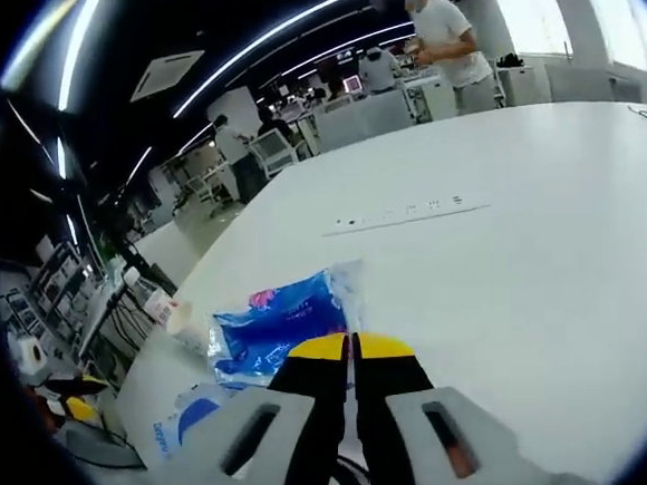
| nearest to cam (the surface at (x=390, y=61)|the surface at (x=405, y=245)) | the surface at (x=405, y=245) |
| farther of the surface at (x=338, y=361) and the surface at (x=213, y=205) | the surface at (x=213, y=205) |
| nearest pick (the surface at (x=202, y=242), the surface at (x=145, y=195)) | the surface at (x=202, y=242) |
